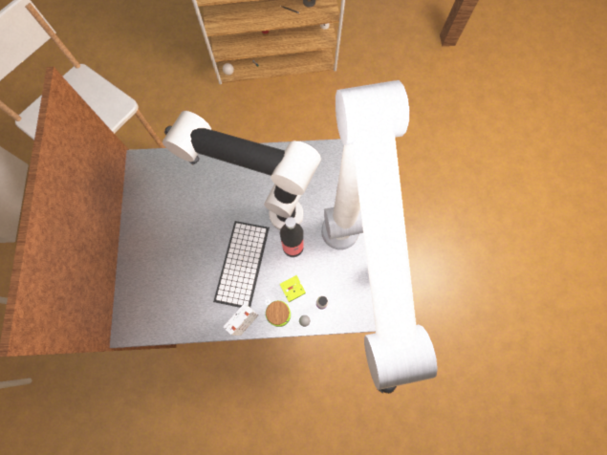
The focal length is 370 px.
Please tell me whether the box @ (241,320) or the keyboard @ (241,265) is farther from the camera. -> Farther: the keyboard
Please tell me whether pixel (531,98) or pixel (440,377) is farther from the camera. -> Farther: pixel (531,98)
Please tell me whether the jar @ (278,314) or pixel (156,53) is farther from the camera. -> Farther: pixel (156,53)
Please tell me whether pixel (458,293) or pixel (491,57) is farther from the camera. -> Farther: pixel (491,57)
